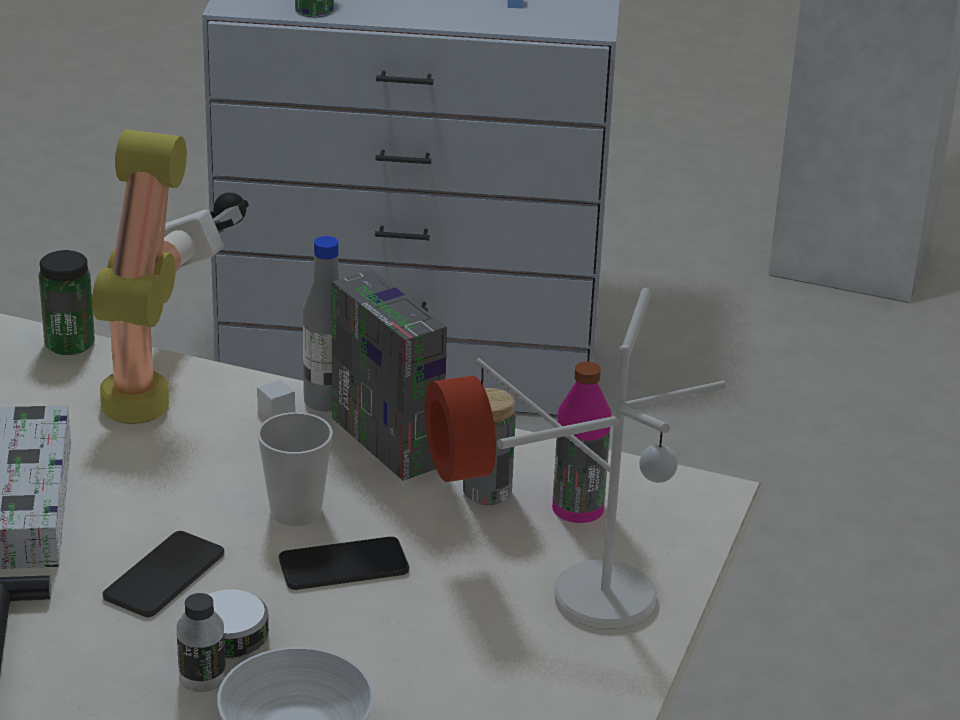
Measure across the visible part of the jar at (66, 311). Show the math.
True span ≈ 13.8 cm
Opposite edges: (62, 250), (70, 354)
Apparent span = √((70 - 62)² + (354 - 250)²) = 104 px
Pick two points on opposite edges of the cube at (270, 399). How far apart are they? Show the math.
True span ≈ 4.9 cm
Opposite edges: (257, 403), (294, 394)
Apparent span = √((294 - 257)² + (403 - 394)²) = 38 px
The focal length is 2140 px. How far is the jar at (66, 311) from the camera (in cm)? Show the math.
Distance from the camera = focal length · true span / apparent span = 2140 · 13.8 / 104 = 284.0 cm
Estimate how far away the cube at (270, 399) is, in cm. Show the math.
Distance from the camera = focal length · true span / apparent span = 2140 · 4.9 / 38 = 275.9 cm
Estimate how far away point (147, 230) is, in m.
2.64
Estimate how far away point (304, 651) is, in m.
2.27
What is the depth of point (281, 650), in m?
2.26
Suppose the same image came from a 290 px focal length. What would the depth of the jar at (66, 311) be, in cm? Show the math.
Distance from the camera = focal length · true span / apparent span = 290 · 13.8 / 104 = 38.5 cm
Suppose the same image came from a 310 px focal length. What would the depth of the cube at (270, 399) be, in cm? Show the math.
Distance from the camera = focal length · true span / apparent span = 310 · 4.9 / 38 = 40.0 cm
